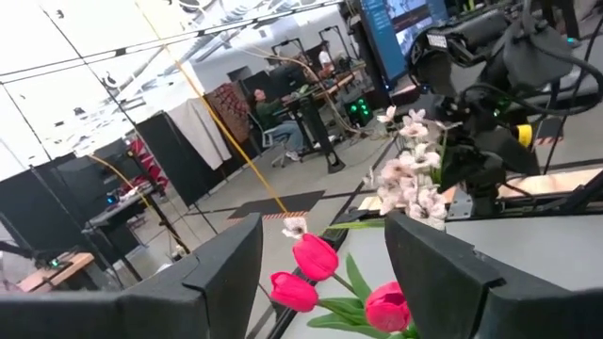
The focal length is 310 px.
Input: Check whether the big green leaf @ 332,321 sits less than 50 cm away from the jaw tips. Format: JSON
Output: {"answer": true}
